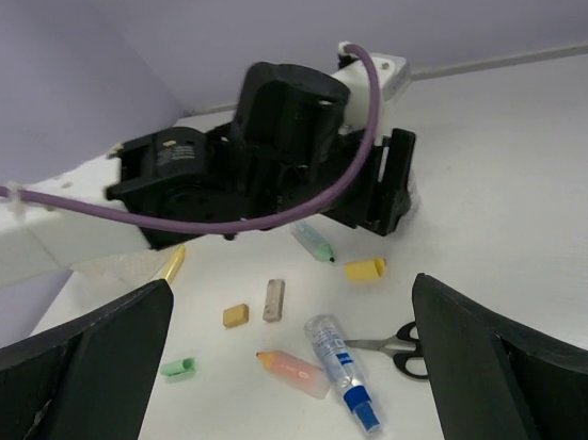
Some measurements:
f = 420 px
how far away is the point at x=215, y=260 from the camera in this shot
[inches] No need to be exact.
About 25 in.
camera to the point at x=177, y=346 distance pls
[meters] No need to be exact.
About 0.57 m.
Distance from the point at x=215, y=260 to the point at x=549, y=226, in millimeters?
About 441 mm.
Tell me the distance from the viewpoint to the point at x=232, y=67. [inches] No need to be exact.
About 34 in.
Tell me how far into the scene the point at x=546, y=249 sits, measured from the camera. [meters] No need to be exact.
About 0.40 m.
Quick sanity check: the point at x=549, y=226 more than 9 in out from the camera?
Yes.
